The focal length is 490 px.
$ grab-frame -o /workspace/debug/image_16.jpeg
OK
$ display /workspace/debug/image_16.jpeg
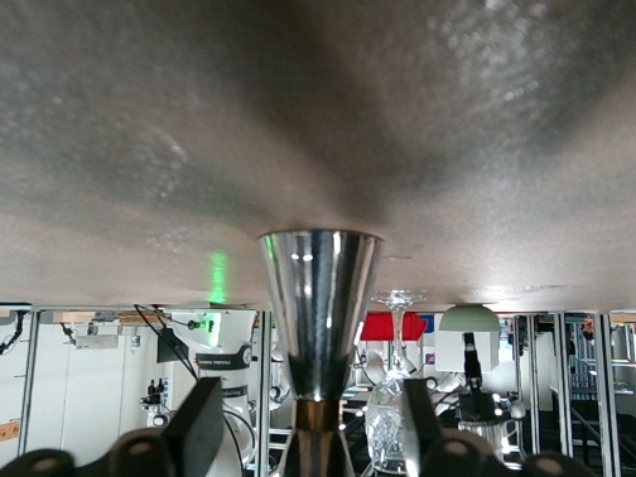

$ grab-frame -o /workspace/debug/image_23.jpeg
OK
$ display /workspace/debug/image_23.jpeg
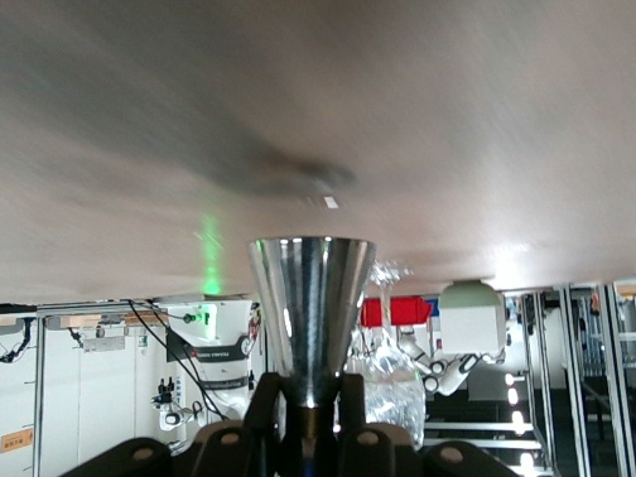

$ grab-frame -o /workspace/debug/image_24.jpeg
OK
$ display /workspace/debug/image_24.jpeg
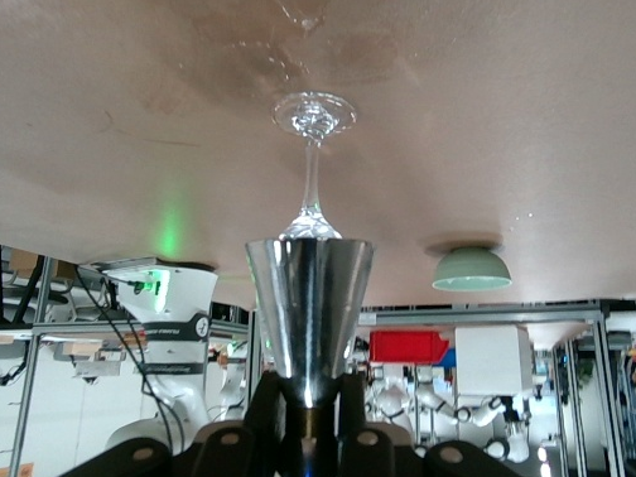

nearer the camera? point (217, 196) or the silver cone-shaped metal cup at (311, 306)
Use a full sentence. Weighing point (217, 196) against the silver cone-shaped metal cup at (311, 306) for camera distance, the nearer is the silver cone-shaped metal cup at (311, 306).
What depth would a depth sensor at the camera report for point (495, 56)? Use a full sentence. Point (495, 56) sits 12.5 in from the camera.
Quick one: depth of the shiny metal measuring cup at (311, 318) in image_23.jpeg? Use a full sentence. The shiny metal measuring cup at (311, 318) in image_23.jpeg sits 5.3 in from the camera.
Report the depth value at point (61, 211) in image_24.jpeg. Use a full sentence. In camera coordinates, point (61, 211) in image_24.jpeg has a depth of 25.8 in.
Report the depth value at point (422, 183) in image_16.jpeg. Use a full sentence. Measured from the camera, point (422, 183) in image_16.jpeg is 3.6 in away.
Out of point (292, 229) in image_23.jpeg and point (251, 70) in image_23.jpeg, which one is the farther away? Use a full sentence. For point (292, 229) in image_23.jpeg versus point (251, 70) in image_23.jpeg, the deeper object is point (292, 229) in image_23.jpeg.
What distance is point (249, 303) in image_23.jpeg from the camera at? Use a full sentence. Relative to the camera, point (249, 303) in image_23.jpeg sits at a depth of 46.6 in.
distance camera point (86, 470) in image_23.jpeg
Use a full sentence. Measured from the camera, point (86, 470) in image_23.jpeg is 4.2 in away.
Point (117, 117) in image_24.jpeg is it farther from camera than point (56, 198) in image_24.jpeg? Nope.
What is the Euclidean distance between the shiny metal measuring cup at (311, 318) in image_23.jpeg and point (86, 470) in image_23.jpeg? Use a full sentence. The estimated distance from point (86, 470) in image_23.jpeg to the shiny metal measuring cup at (311, 318) in image_23.jpeg is 2.4 in.
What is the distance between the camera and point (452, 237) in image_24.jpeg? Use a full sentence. The depth at point (452, 237) in image_24.jpeg is 29.5 in.
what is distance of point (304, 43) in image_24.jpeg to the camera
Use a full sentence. Relative to the camera, point (304, 43) in image_24.jpeg sits at a depth of 12.3 in.
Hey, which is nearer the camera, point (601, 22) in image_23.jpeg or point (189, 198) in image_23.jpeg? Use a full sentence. Comparing point (601, 22) in image_23.jpeg with point (189, 198) in image_23.jpeg, the nearer to the camera is point (601, 22) in image_23.jpeg.
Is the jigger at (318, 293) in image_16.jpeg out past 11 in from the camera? Nope.
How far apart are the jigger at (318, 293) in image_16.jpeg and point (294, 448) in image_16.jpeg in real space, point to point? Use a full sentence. Going straight from the jigger at (318, 293) in image_16.jpeg to point (294, 448) in image_16.jpeg covers 1.8 in.
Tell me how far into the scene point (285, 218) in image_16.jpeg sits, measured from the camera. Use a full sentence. The distance from the camera to point (285, 218) in image_16.jpeg is 5.0 in.
